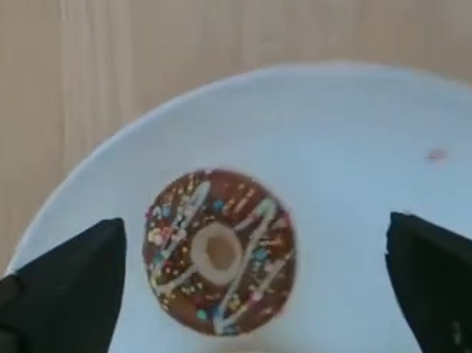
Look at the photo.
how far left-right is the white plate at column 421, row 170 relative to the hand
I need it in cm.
right by 5.6cm
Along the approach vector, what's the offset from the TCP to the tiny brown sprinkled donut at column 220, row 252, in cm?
1.0cm
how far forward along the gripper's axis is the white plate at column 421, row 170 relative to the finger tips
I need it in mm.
37mm
